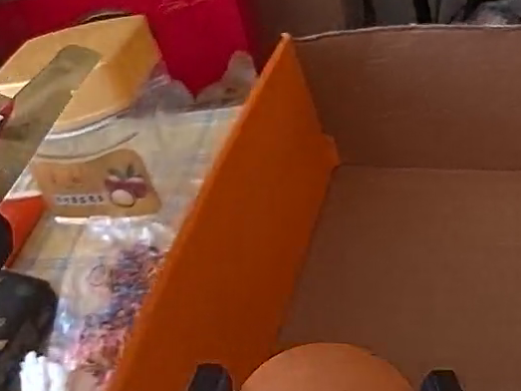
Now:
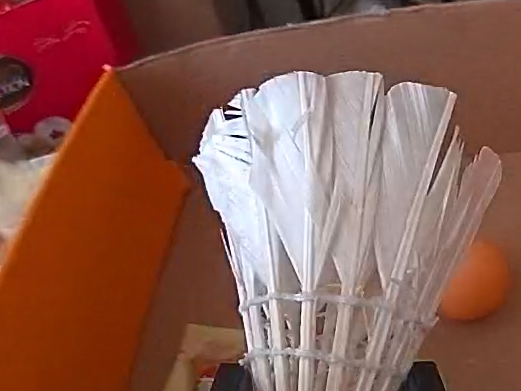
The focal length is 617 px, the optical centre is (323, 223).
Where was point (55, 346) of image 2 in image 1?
[225, 297]
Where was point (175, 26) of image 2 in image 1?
[302, 8]
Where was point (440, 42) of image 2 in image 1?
out of view
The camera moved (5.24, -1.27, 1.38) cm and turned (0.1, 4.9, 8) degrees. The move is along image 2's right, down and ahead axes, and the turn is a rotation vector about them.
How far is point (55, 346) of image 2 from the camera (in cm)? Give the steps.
Same point in image 1: (225, 297)
Lens distortion: too large to triangulate
Depth ≈ 23.0 cm
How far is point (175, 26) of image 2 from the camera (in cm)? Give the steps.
Same point in image 1: (302, 8)
Lens distortion: too large to triangulate
Depth ≈ 70.2 cm
